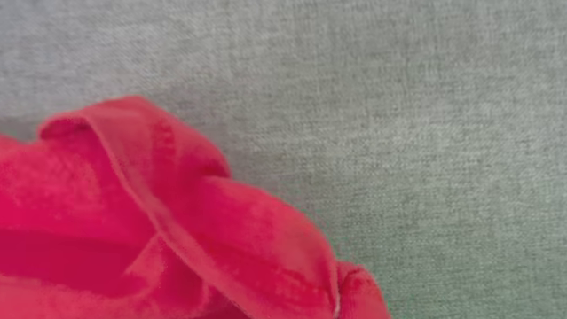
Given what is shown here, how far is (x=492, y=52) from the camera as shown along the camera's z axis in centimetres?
12.7

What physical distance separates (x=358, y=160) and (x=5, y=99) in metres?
0.11

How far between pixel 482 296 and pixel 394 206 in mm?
36

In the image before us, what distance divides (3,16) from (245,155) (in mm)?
88

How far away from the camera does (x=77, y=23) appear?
148 mm

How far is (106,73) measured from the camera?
0.468ft

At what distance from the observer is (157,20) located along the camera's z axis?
0.472 feet

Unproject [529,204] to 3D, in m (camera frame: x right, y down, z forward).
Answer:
(0.069, 0.012, 0.116)

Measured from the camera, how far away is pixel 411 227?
120 millimetres

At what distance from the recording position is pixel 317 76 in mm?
133

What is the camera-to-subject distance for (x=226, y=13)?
0.14 meters

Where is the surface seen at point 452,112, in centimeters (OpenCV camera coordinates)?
(4.8, -1.3, 12.5)

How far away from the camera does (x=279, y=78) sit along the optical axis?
0.13 metres

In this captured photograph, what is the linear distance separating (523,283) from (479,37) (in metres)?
0.07

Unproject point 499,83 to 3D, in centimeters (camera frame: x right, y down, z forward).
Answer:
(6.1, -2.2, 12.5)

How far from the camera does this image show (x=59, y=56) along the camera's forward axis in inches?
5.76

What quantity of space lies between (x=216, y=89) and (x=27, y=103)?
0.06 meters
